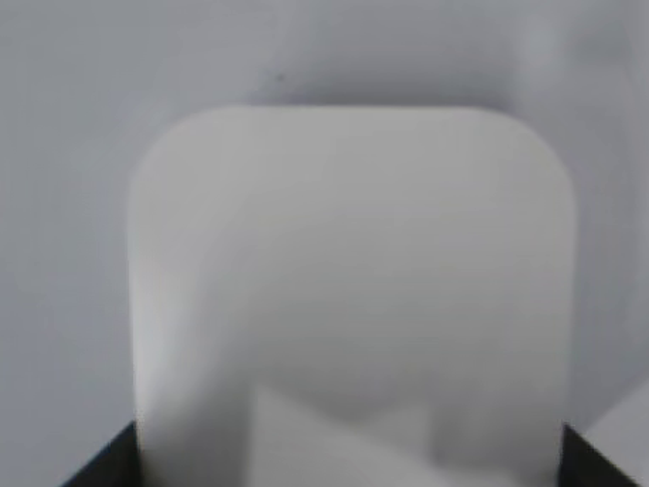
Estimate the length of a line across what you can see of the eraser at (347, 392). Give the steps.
Physical size: about 6.1 cm
Edges: (135, 392), (564, 392)
Size in pixels = 564 - 135 = 429 px
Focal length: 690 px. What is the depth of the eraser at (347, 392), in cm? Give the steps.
Distance = focal length * physical size / size in pixels = 690 * 6.1 / 429 = 9.8 cm
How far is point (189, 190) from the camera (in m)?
0.094
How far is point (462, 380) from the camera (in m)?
0.099
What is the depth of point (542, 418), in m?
0.101
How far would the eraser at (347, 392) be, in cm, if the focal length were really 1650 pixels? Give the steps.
Distance = focal length * physical size / size in pixels = 1650 * 6.1 / 429 = 23.5 cm
